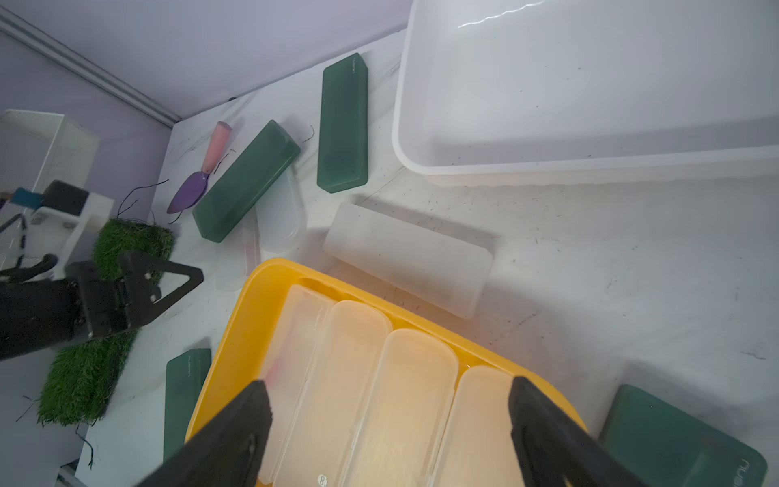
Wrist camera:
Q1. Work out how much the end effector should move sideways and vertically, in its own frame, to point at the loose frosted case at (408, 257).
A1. 0.024 m right; 0.061 m down

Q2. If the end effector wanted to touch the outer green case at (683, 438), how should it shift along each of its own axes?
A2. 0.197 m right; 0.104 m down; 0.046 m forward

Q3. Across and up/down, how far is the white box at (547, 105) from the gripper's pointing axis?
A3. 0.172 m right; 0.076 m up

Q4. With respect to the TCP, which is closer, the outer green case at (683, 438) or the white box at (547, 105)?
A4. the outer green case

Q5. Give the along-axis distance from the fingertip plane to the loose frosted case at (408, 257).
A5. 0.193 m

